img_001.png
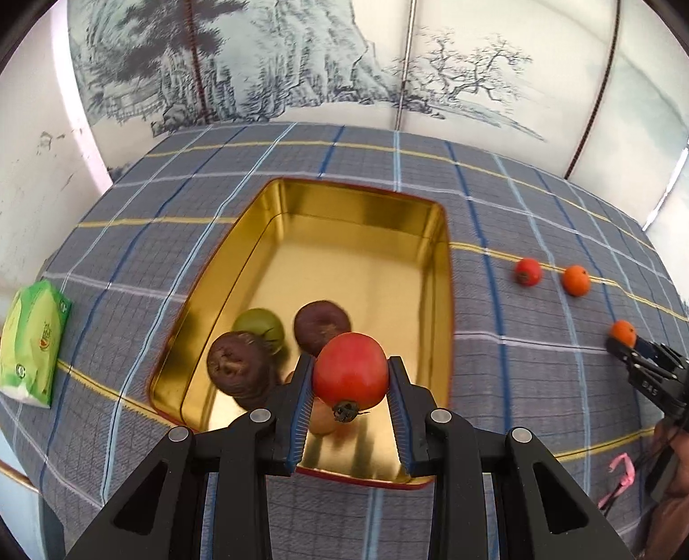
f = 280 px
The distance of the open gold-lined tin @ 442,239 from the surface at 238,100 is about 0.620 m.
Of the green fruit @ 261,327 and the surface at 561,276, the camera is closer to the green fruit @ 261,327.
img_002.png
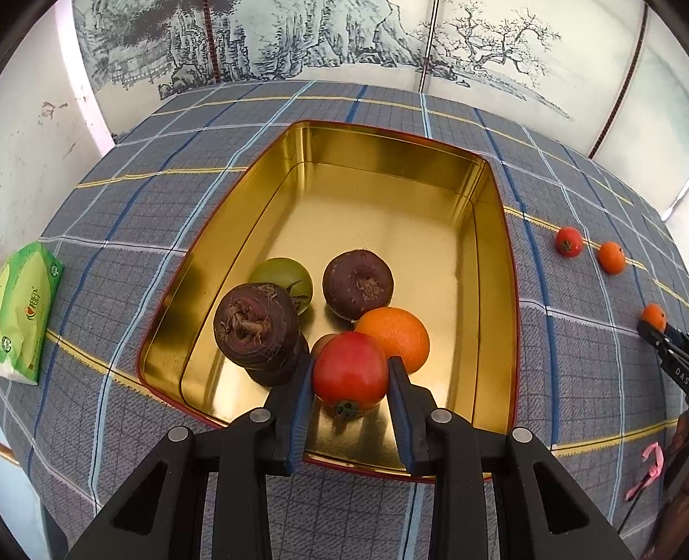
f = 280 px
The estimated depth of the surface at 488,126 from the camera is 0.359 m.
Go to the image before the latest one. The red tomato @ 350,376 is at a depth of 0.097 m.
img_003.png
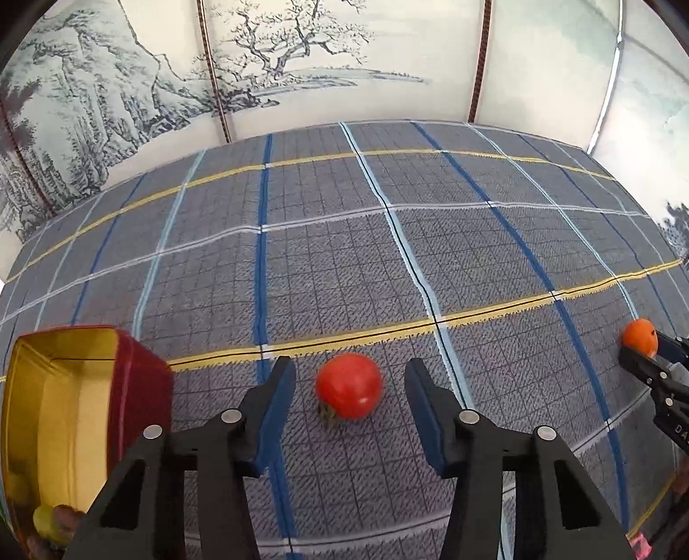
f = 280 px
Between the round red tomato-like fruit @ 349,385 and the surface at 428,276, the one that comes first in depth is the round red tomato-like fruit @ 349,385.
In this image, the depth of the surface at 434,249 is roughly 0.194 m.
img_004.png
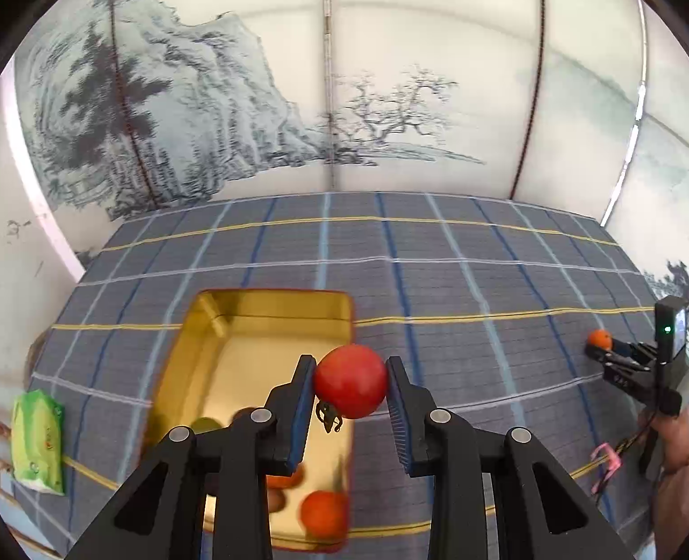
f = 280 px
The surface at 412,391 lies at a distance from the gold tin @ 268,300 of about 0.233 m.
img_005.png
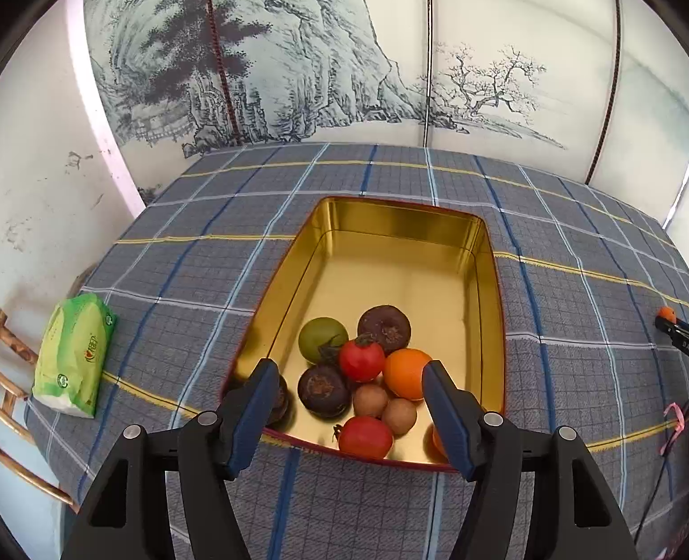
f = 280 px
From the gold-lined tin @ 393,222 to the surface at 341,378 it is 0.182 m.
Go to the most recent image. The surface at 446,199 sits 0.366 m from the camera.
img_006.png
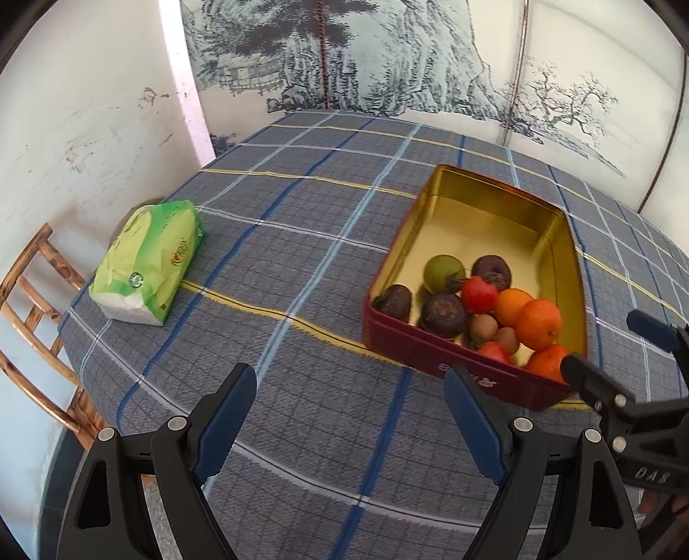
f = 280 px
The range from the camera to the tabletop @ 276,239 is 0.292 m.
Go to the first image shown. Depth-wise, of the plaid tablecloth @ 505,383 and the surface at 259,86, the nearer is the plaid tablecloth @ 505,383.
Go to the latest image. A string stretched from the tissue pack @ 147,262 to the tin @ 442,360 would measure 0.265 m.
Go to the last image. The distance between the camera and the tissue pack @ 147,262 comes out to 0.211 m.
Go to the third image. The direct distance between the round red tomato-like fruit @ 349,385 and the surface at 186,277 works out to 0.151 m.
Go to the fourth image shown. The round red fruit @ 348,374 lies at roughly 0.100 m from the camera.
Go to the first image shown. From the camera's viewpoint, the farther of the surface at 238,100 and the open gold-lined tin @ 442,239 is the surface at 238,100.
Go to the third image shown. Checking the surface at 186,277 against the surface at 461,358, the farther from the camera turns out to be the surface at 186,277.
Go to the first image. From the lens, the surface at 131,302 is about 0.219 m away.
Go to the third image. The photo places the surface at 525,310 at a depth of 0.159 m.
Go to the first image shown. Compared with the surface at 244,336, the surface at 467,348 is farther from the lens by 0.053 m.
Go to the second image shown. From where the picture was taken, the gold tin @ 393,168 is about 0.238 m away.
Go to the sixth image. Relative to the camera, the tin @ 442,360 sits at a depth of 0.169 m.
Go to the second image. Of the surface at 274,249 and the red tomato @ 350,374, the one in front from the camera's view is the red tomato @ 350,374.
